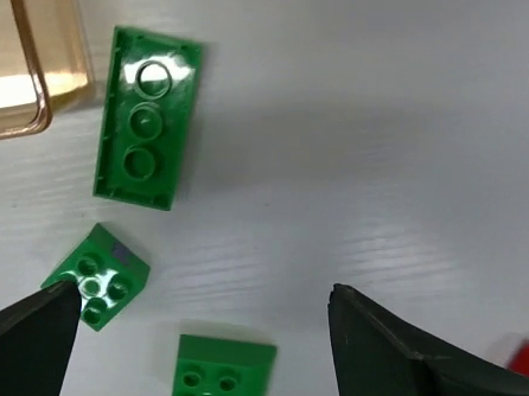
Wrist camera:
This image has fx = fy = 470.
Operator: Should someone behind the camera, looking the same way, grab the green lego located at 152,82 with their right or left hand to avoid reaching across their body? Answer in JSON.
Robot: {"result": "left"}
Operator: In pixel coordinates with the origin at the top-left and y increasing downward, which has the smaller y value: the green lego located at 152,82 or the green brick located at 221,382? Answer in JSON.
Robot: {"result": "the green lego"}
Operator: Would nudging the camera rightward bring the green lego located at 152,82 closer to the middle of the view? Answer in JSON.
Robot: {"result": "no"}
